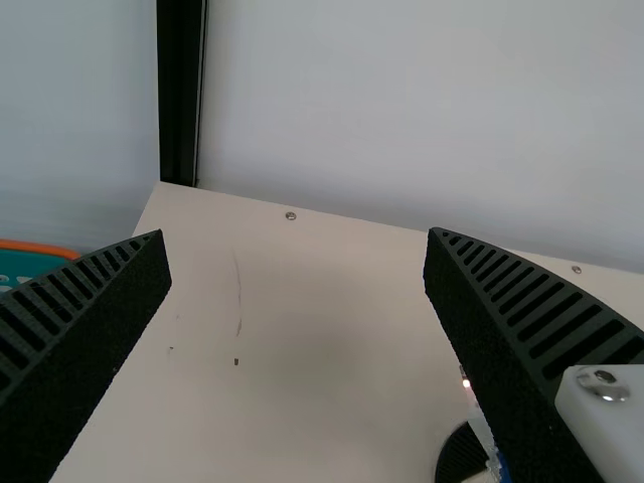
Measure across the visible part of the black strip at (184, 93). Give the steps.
Real size ≈ 4.3 cm
Edge pixels: (159, 93), (200, 93)
Size in the image = 200 − 159 = 41 px
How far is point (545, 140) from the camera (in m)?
0.51
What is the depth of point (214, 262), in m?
0.42
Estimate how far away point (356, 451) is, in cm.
33.0
